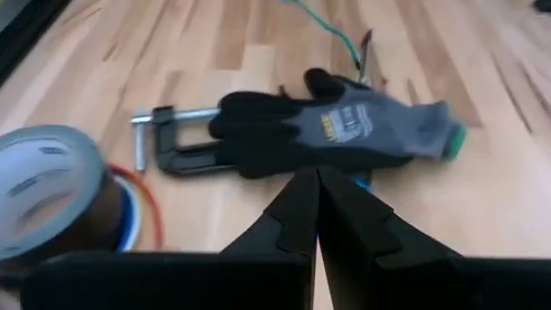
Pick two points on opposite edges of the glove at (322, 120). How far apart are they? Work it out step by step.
True size ≈ 23.1 cm
Edge pixels: (209, 127), (449, 113)
Apparent size = √((449 − 209)² + (127 − 113)²) = 240 px
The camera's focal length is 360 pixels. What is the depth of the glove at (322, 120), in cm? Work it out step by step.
Distance from the camera = focal length × true size ÷ apparent size = 360 × 23.1 ÷ 240 = 34.6 cm
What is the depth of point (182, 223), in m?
0.302
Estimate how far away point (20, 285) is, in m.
0.227
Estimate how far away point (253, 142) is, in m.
0.323
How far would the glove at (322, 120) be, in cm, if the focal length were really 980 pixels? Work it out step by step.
Distance from the camera = focal length × true size ÷ apparent size = 980 × 23.1 ÷ 240 = 94.3 cm
